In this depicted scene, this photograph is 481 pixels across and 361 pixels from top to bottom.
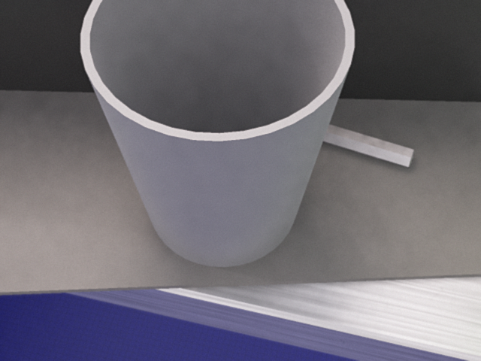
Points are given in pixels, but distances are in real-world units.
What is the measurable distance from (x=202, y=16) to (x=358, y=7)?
6.9 centimetres

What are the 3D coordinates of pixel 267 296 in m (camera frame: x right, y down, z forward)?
(0.011, 0.047, 0.350)

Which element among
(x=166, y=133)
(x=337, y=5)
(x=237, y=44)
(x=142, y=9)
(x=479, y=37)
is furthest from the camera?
(x=479, y=37)

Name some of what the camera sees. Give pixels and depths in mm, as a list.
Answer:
- cup [219,92]: 363 mm

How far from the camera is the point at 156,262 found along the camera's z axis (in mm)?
356

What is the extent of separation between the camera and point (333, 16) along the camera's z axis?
0.299 meters

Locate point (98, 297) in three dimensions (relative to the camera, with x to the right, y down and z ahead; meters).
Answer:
(-0.062, 0.051, 0.375)

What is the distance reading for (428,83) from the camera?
395mm

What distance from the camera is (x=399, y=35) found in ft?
1.215

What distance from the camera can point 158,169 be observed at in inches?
11.37

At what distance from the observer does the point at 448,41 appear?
1.221 ft

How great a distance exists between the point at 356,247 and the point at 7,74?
0.587 ft

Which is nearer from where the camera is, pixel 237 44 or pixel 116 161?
pixel 237 44

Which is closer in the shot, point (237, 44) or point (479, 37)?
point (237, 44)

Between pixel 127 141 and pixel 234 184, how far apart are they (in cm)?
3.8

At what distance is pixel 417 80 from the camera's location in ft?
1.291

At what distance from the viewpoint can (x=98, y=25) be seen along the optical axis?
0.295 meters

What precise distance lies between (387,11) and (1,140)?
7.13 inches
